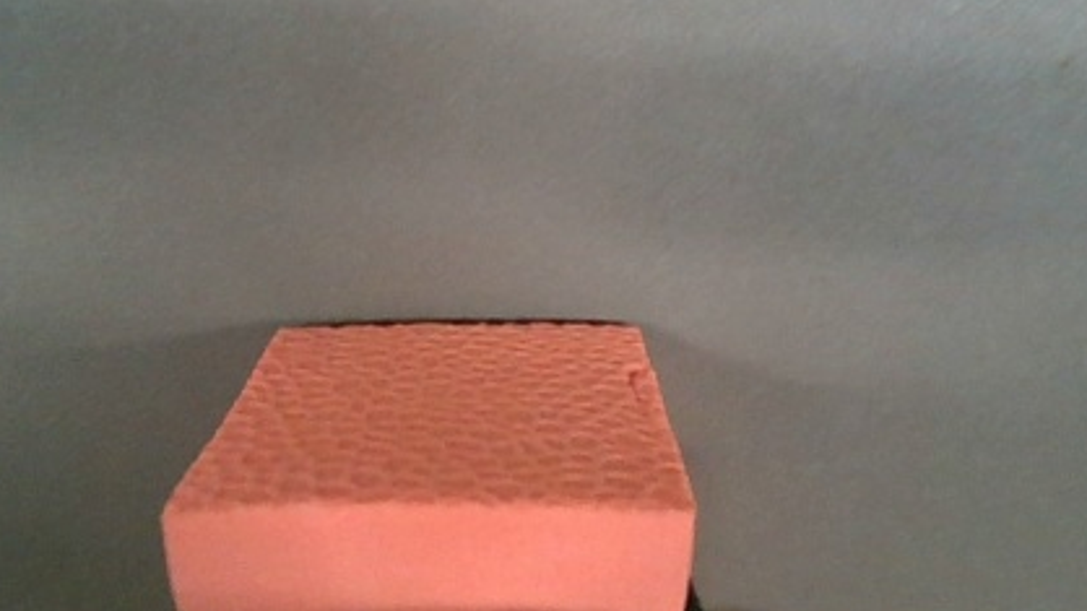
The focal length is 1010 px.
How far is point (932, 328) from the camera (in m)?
0.173
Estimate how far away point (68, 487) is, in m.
0.178
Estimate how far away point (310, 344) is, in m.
0.162
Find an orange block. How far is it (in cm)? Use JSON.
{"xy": [432, 495], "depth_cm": 11.7}
